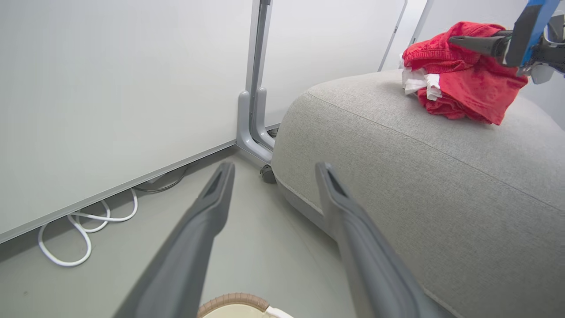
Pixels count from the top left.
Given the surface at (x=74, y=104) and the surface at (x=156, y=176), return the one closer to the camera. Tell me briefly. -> the surface at (x=74, y=104)
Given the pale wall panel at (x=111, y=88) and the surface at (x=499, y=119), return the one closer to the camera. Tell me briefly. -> the surface at (x=499, y=119)
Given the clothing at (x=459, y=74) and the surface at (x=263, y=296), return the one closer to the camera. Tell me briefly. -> the clothing at (x=459, y=74)
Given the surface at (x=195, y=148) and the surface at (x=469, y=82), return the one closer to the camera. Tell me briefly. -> the surface at (x=469, y=82)
